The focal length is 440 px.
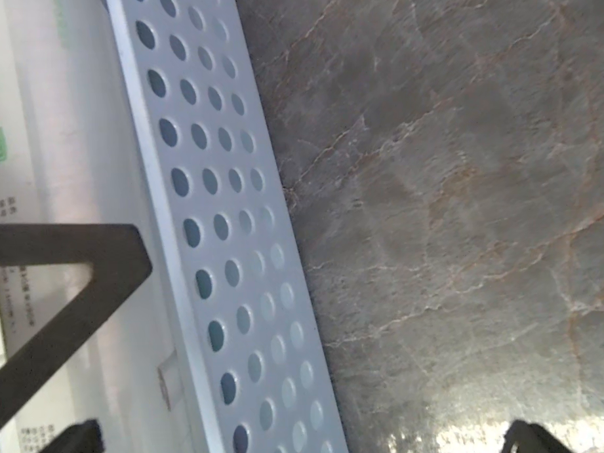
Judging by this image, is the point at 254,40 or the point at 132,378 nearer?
the point at 132,378

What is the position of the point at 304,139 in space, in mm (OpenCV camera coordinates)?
(1, -35, 186)

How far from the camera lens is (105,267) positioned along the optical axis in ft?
0.35

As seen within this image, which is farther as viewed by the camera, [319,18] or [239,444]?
[319,18]

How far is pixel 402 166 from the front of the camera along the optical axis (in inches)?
6.68

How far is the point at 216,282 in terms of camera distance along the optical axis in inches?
5.28

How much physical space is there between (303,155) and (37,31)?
0.341 ft

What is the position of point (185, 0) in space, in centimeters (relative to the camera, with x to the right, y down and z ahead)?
(-4.2, -7.6, 15.5)

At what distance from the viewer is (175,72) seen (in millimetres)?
139

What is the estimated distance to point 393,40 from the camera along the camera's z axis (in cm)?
16.6

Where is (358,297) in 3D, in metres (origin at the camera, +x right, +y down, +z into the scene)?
(0.023, 0.027, 0.183)

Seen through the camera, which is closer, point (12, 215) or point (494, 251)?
point (12, 215)

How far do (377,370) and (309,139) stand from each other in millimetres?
93

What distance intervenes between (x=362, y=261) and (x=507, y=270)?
0.173 feet

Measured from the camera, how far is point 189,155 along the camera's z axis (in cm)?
13.6

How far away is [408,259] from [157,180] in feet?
0.33

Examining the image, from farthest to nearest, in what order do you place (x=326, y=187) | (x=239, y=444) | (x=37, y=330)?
(x=326, y=187) → (x=239, y=444) → (x=37, y=330)

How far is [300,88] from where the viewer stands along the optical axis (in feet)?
0.61

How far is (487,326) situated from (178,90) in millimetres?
132

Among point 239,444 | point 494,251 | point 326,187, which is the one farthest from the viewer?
point 326,187

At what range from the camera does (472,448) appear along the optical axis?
0.555 ft

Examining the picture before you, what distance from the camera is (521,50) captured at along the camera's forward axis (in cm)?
14.8

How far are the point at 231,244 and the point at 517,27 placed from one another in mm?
118
